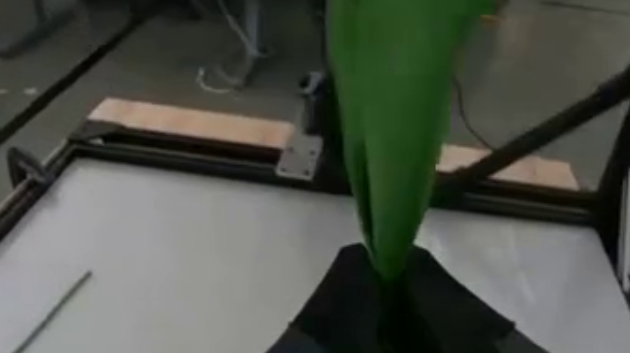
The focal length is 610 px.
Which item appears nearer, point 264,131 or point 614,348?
point 614,348

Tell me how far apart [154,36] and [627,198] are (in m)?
3.285

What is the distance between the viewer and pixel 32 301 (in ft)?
2.053

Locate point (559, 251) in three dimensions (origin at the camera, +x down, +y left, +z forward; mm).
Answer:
(95, -312, 759)

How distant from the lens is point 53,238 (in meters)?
0.712

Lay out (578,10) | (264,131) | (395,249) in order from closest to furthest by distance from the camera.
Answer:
(395,249) → (264,131) → (578,10)

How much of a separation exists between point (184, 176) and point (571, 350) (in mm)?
528

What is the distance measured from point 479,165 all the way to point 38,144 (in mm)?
2206

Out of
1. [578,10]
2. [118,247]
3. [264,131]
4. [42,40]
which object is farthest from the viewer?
[578,10]

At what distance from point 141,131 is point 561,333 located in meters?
0.628

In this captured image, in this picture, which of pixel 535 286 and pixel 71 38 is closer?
pixel 535 286

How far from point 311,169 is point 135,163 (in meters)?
0.245

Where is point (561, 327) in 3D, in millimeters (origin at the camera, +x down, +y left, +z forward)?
(164, -268, 645)

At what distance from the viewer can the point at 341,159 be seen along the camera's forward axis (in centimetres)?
83.1

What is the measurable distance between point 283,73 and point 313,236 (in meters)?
2.647

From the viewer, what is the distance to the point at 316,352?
68 mm

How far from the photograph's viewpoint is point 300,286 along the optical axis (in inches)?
26.42

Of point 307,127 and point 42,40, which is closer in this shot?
point 307,127

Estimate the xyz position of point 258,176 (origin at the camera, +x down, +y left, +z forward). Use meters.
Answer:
(0.000, 0.076, 0.839)

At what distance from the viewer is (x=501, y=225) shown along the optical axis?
0.798 meters

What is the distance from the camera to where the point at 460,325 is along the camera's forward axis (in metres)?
0.075

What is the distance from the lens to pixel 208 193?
2.647ft

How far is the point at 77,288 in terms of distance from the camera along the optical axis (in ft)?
2.119
